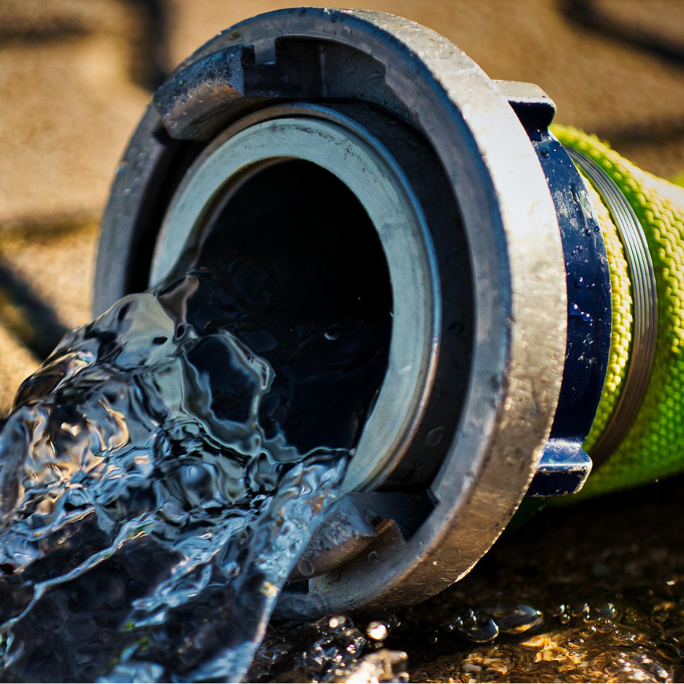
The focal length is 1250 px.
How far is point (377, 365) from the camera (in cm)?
19.0
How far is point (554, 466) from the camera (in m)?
0.171
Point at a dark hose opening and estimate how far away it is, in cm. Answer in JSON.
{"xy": [301, 300], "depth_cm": 20.4}
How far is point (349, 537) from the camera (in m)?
0.171
